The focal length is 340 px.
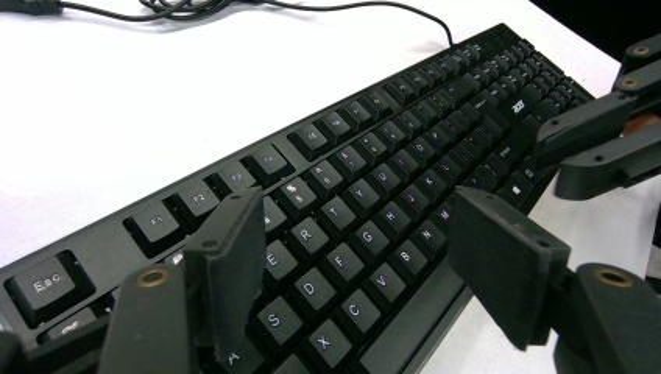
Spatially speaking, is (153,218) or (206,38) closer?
(153,218)

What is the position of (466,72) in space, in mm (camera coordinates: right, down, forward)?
(111, -93, 273)

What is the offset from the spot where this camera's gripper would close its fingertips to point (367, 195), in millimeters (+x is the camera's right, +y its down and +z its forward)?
(9, -3, 58)

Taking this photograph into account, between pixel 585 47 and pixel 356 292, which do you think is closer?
pixel 356 292

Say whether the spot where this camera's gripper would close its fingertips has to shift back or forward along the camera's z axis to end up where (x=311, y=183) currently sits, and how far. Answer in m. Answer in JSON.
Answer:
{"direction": "forward", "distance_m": 0.055}

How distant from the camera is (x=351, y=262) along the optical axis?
0.151m

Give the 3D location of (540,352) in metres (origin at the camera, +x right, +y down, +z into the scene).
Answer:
(0.111, 0.088, 0.178)

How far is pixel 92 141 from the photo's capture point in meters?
0.165

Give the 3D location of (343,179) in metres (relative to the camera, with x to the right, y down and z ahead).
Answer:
(0.007, -0.004, 0.173)

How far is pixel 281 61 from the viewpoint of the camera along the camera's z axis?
0.241 meters

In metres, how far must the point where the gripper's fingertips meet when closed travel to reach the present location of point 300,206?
0.048

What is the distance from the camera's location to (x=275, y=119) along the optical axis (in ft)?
0.689

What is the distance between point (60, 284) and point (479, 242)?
5.17 inches

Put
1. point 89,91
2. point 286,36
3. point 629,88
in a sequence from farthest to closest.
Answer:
point 286,36 → point 89,91 → point 629,88

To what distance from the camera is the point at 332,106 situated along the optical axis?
20.1cm

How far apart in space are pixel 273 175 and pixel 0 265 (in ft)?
0.358

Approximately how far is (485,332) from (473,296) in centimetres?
2.4

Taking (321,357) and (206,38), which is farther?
(206,38)

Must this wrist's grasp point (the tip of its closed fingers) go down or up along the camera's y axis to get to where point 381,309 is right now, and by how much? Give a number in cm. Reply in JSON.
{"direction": "down", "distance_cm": 4.7}

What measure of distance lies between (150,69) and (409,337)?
20.3 cm

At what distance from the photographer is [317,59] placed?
254 millimetres

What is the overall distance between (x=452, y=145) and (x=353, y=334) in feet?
0.460

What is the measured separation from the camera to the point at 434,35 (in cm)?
32.6

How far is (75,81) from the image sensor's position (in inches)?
7.09

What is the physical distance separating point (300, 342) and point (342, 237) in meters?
0.050

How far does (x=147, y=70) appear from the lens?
199 mm

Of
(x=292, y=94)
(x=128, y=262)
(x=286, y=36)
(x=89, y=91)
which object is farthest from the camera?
(x=286, y=36)
